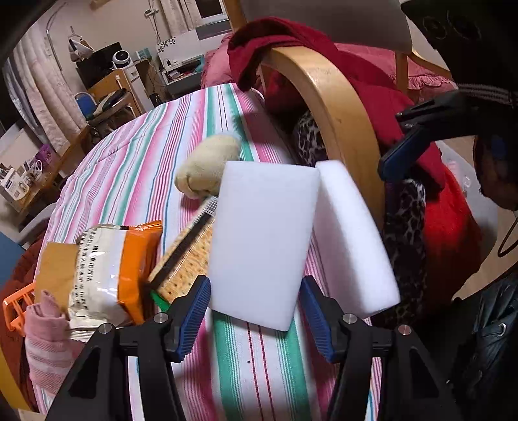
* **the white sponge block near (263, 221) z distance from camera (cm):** 10.4
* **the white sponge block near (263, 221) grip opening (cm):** 5.3
